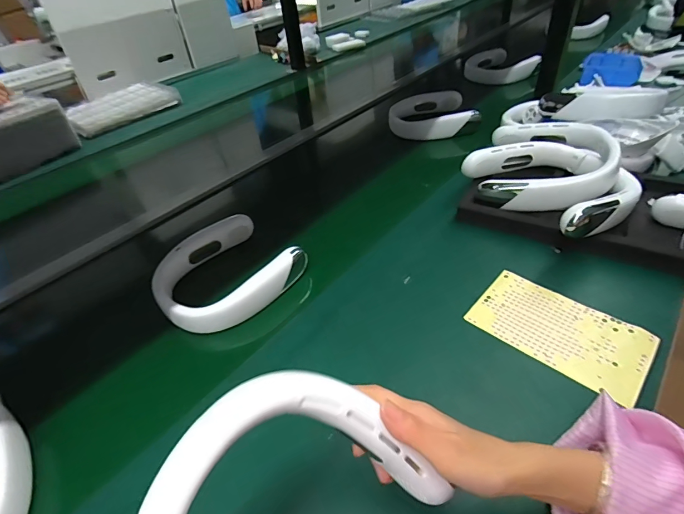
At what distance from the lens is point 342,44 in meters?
1.589

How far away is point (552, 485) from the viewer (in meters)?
0.276

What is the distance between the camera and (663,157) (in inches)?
27.68

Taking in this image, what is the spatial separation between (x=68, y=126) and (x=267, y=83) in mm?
684

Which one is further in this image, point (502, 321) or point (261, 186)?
point (261, 186)

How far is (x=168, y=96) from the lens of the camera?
124.7 cm

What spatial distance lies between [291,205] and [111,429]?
138.4 cm

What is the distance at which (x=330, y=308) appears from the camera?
0.529 m

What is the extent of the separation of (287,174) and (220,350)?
1.288m

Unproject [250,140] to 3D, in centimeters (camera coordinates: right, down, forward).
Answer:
(-42.3, -53.7, 174.7)

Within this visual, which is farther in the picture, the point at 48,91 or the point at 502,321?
the point at 48,91

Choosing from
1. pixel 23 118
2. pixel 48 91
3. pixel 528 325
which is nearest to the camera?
pixel 528 325

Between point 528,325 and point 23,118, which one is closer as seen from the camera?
point 528,325

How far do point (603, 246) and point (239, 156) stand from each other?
4.969 feet

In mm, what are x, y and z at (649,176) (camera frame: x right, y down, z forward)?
(570, -150, 717)

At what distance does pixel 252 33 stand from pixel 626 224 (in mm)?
1685

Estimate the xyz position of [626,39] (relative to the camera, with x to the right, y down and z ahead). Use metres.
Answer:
(0.886, -0.679, 1.199)

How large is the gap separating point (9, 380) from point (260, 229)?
3.700ft

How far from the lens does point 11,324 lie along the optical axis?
4.491ft

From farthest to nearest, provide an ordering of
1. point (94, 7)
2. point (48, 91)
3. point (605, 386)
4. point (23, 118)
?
point (48, 91) > point (94, 7) > point (23, 118) > point (605, 386)

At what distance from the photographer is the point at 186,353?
1.754 ft

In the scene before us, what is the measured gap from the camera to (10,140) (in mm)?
939

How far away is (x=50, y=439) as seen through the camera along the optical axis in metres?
0.443
